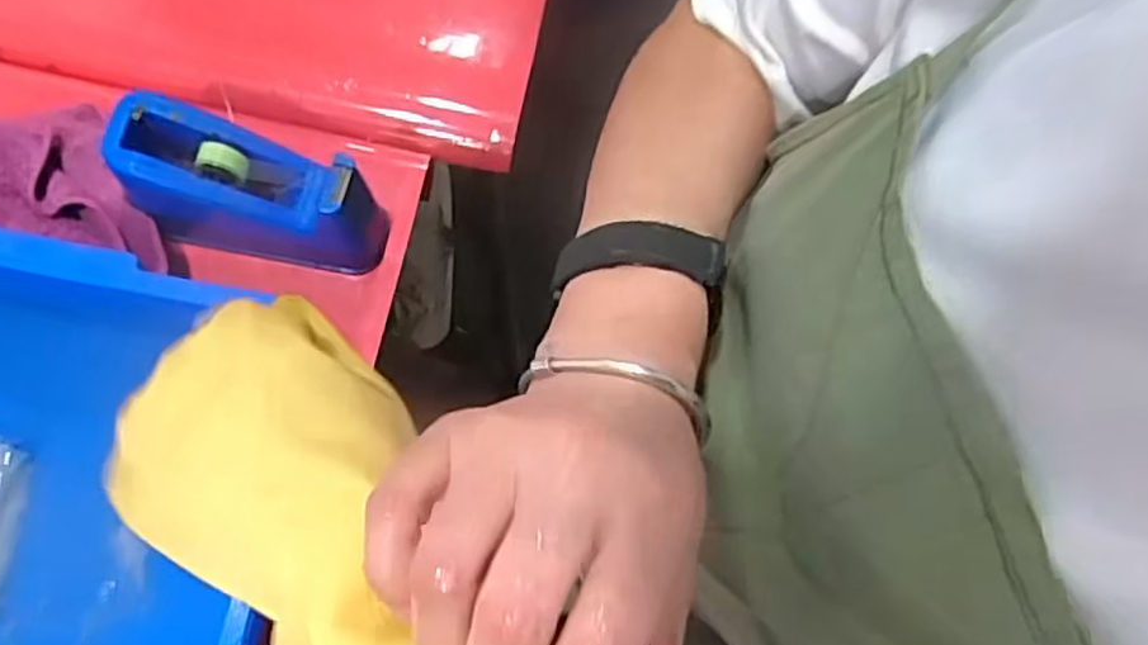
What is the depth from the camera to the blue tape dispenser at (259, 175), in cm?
66.0
